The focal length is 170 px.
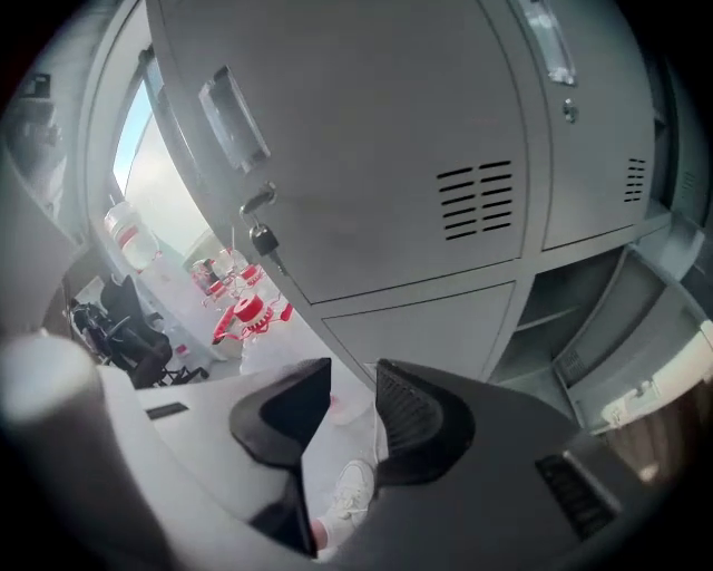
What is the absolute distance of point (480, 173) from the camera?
0.10 metres

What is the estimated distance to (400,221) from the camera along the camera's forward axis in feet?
0.46

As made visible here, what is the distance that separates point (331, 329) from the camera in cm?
25.7

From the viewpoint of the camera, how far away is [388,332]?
0.802ft

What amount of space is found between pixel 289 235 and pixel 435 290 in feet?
0.56

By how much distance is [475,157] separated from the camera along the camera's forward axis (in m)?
0.10

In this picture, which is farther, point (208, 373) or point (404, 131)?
point (208, 373)

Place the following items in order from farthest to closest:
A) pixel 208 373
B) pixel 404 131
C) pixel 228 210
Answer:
pixel 208 373 → pixel 228 210 → pixel 404 131

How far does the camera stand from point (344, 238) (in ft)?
0.52

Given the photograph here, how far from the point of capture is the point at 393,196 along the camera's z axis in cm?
12.8

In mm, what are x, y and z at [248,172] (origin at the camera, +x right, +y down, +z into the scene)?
(-99, -101, 124)

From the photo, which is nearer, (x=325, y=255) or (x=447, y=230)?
(x=447, y=230)

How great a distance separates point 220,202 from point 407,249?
0.21m

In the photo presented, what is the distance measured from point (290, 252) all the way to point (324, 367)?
0.13 meters

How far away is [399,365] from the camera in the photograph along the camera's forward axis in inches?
3.59

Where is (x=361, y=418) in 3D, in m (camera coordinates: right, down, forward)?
(0.019, 0.482, 0.496)

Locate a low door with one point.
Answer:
(630, 346)

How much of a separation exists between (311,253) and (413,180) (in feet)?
0.39
